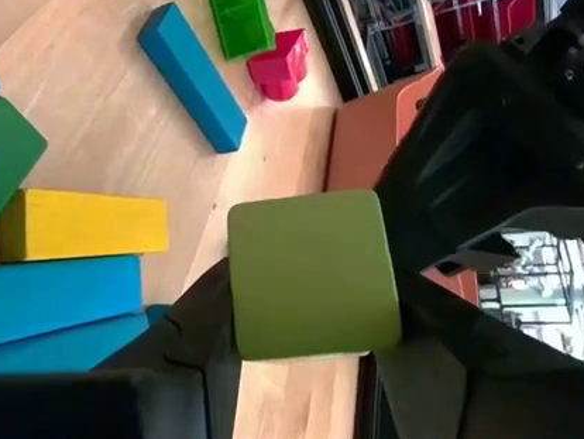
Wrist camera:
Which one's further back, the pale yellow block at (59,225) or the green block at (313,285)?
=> The pale yellow block
